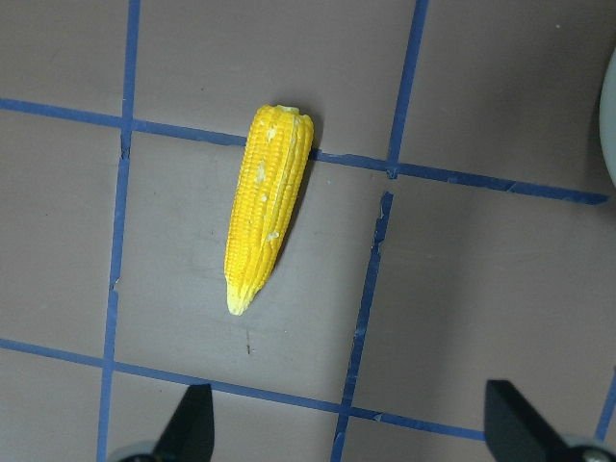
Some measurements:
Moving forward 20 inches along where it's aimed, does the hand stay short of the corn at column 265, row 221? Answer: no
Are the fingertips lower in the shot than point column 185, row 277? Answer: Yes.
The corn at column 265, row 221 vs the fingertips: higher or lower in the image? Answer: The corn at column 265, row 221 is higher in the image.
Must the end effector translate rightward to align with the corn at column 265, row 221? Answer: no
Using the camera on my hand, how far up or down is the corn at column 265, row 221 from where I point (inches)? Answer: Go 1.7 inches up.
